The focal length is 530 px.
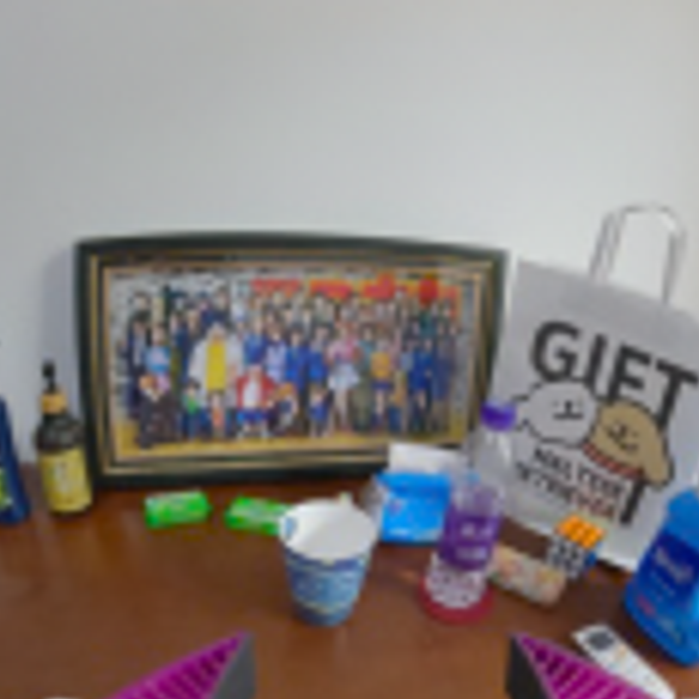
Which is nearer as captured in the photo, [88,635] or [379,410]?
[88,635]

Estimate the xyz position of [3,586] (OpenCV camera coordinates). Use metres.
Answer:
(-0.408, 0.248, 0.468)

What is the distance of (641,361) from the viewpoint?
54.8 centimetres

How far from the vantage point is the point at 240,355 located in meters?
0.712

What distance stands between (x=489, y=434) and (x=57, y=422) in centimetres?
50.1

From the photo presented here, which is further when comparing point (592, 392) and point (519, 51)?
point (519, 51)

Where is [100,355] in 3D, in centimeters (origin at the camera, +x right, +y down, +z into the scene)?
(-33.2, -0.3, 65.5)

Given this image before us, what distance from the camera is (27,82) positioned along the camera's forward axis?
0.573 metres

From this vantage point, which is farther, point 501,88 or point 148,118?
point 501,88

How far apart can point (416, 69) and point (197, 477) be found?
66.3 centimetres

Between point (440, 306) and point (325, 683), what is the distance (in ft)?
1.776

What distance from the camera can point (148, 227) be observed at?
2.271 feet

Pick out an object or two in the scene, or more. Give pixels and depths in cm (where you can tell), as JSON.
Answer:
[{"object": "small white cup", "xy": [325, 556]}, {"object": "white bag", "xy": [616, 416], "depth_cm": 57.5}, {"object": "blue label", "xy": [416, 507], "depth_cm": 62.7}, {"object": "brown wooden table", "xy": [313, 677], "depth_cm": 41.8}]

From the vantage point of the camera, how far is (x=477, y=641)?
1.544 ft

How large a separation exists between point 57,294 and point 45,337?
0.217ft

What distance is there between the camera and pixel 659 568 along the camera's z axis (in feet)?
1.549

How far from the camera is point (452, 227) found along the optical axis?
790mm

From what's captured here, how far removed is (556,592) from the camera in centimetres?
52.7
